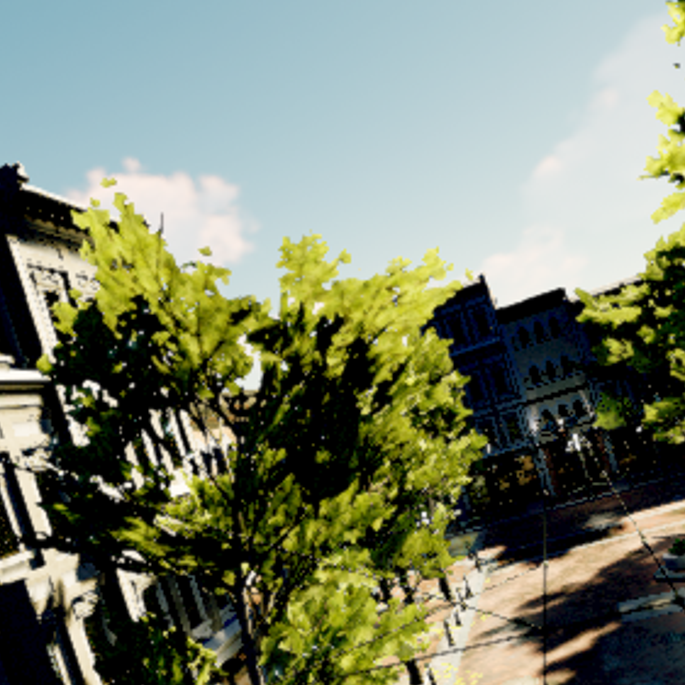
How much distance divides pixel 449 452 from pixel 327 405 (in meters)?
18.7

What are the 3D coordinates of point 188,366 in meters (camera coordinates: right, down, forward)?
(-2.36, 0.47, 12.20)

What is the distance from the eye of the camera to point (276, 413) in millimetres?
11275

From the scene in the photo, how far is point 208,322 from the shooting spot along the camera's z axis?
11.8 meters

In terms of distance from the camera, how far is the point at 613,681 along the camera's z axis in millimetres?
17562

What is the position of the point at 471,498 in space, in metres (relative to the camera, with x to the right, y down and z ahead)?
(8.37, 10.28, 49.10)

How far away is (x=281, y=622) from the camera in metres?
14.3

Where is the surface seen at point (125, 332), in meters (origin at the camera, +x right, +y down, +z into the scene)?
(-3.10, -0.05, 11.45)

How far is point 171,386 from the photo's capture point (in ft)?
42.5

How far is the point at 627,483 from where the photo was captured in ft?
145

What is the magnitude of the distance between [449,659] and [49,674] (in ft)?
45.7

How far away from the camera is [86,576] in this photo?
1508 cm

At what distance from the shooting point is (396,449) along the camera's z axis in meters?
21.9

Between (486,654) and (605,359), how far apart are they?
24.4 meters

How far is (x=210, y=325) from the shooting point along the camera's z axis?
1175 centimetres

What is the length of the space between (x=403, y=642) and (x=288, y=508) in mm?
3264

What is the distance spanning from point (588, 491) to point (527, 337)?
1063 cm

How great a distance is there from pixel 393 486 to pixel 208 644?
6.01m
